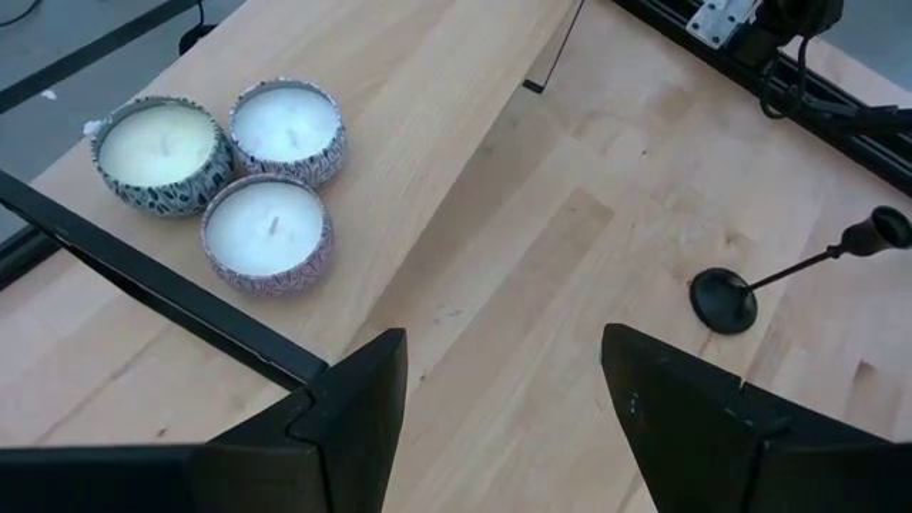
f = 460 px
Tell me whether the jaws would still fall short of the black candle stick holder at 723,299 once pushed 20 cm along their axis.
Yes
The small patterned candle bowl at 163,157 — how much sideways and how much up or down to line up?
Translate 16.3 cm left and 2.5 cm up.
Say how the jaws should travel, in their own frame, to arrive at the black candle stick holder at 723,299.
Move 24.5 cm right, 13.3 cm down and 31.2 cm forward.
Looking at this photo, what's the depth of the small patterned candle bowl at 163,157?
Somewhere near 23.5 cm.
